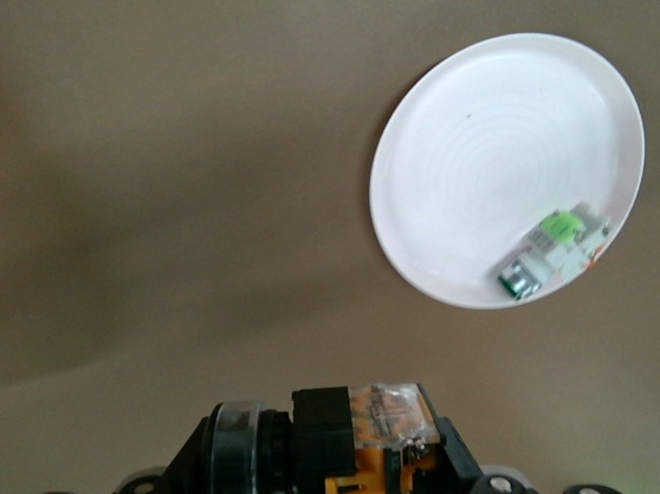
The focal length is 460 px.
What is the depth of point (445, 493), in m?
0.122
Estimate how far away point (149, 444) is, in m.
0.401
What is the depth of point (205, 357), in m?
0.366
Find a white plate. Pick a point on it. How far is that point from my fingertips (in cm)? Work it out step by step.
Where the fingertips would meet: pixel (327, 433), depth ≈ 16.4 cm
White plate: pixel (522, 129), depth ≈ 30.5 cm
Ahead = object depth - fingertip depth = 30.5 - 16.4 = 14.1 cm
Right of the fingertips ≈ 12.1 cm
Down from the fingertips ≈ -15.2 cm
Distance = √(ahead² + right² + down²) = √(14.1² + 12.1² + (-15.2)²) = 24.0 cm
